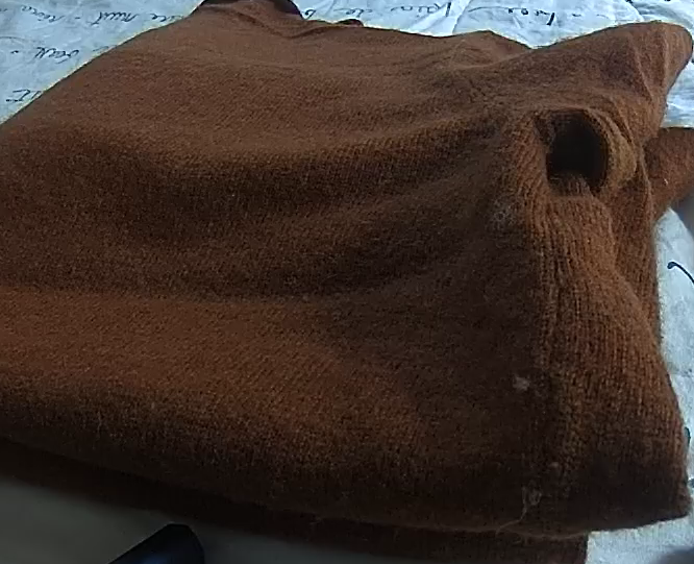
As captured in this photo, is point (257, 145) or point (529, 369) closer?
point (529, 369)

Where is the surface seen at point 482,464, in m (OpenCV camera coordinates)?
(0.019, 0.026, 0.107)

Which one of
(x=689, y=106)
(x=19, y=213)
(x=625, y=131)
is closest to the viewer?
(x=625, y=131)

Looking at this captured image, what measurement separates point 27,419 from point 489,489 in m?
0.09

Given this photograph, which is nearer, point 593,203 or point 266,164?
point 593,203

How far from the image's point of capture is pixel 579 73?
0.686 ft

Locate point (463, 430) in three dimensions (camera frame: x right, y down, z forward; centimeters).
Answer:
(1.7, 2.2, 11.2)

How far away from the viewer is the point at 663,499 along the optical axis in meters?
0.10

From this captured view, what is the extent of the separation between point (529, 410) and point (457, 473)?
1.4 cm

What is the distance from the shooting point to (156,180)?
0.639 feet

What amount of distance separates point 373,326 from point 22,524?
8.6 centimetres

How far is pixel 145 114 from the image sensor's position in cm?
22.3

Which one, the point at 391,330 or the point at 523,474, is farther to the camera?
the point at 391,330

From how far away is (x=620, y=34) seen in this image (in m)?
0.23

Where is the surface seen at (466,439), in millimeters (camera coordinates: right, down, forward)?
(17, 23, 111)

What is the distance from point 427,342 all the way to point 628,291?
0.114ft

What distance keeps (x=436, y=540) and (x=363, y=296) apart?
50 millimetres

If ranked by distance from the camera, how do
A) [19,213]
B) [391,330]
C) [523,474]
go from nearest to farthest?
[523,474] → [391,330] → [19,213]

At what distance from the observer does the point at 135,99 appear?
0.765ft

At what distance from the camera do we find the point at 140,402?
0.13 m

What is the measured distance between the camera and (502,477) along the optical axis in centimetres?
10.5

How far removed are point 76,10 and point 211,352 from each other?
0.46 m

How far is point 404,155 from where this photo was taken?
0.19 m
